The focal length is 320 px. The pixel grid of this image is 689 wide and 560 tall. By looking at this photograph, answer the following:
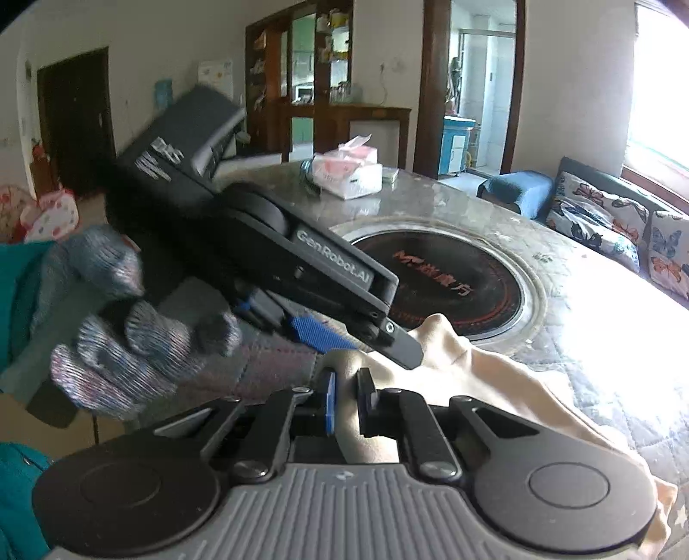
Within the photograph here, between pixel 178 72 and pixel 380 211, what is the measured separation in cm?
462.4

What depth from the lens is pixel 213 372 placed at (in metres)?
0.243

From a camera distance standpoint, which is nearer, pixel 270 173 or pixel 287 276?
pixel 287 276

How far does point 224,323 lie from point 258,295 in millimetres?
53

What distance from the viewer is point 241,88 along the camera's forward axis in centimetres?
398.2

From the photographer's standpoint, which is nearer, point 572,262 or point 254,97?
point 572,262

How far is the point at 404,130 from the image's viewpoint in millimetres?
2484

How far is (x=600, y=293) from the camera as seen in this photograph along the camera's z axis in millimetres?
353

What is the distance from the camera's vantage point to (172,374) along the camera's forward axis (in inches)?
4.80

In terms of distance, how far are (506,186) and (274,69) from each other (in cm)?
406.0

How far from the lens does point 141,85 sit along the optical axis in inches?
115.11

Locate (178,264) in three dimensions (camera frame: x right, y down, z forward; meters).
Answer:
(-0.076, -0.016, 0.133)

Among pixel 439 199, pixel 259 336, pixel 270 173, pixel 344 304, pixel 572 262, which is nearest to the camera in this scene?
pixel 344 304

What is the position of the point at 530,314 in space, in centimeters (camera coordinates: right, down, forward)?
(20.6, 1.7, 31.2)

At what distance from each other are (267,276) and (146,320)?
0.057m

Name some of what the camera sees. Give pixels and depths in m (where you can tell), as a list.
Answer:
- tissue box [349,170]: 0.557 m
- garment [487,379]: 0.222 m
- cabinet [327,86]
- table [603,345]: 0.265 m
- hob [448,284]: 0.363 m

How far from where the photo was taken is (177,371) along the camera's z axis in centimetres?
12.3

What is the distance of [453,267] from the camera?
1.303ft
